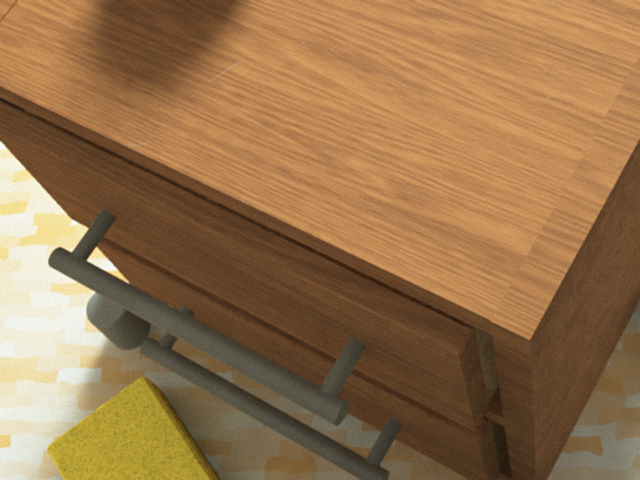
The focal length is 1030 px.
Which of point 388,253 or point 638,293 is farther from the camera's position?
point 638,293

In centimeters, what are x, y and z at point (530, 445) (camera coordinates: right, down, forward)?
(9.7, 9.5, 47.8)

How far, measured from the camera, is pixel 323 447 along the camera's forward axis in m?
0.539

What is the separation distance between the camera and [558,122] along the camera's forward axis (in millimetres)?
384

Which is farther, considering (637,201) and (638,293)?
(638,293)

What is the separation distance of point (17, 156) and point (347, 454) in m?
0.223

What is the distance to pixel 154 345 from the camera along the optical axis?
1.917 feet

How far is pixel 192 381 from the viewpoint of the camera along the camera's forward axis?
57.3cm

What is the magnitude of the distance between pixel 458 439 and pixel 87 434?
0.784ft

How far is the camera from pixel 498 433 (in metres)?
0.526

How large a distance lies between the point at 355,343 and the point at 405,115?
9.9cm

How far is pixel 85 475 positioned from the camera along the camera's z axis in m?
0.606

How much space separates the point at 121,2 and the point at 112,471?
285mm

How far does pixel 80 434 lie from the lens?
618mm

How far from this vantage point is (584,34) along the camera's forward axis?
1.307ft

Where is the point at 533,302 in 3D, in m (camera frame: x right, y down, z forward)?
(0.073, 0.021, 0.355)

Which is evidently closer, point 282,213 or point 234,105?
point 282,213
